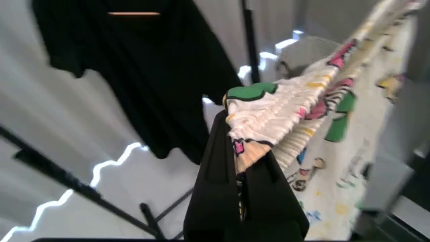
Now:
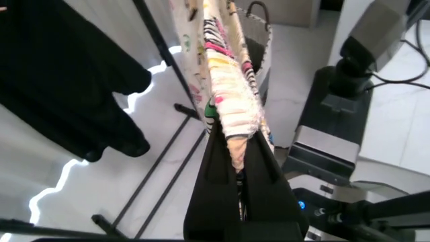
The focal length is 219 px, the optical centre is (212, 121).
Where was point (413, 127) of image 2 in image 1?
out of view
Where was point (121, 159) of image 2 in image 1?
[180, 160]
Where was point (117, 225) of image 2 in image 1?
[159, 221]
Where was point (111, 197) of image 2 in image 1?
[160, 192]
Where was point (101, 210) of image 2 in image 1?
[149, 201]
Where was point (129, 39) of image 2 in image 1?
hidden
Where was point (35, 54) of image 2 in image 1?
[159, 53]
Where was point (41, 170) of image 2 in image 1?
[112, 145]
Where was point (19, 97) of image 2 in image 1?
[130, 85]
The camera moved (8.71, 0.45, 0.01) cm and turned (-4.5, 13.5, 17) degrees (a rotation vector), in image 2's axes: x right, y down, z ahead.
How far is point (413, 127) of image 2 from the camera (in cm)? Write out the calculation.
In image 1: out of view, so can't triangulate
Depth ≈ 99.7 cm
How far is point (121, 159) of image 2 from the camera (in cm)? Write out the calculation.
In image 1: (180, 160)
Lens distortion: small
Without the rotation = (180, 160) rotated by (4.5, -13.5, -17) degrees = (137, 160)
Shift in x = 137 - 121 = 16 px
Pixels from centre = 137 - 212 = -75 px
Depth = (focal length × move right - pixels from centre × move ahead) / shift = (219 × 8.71 - (-75) × 0.01) / 16 = (1907.49 - (-0.75)) / 16 = 1908.24 / 16 = 119.3 cm
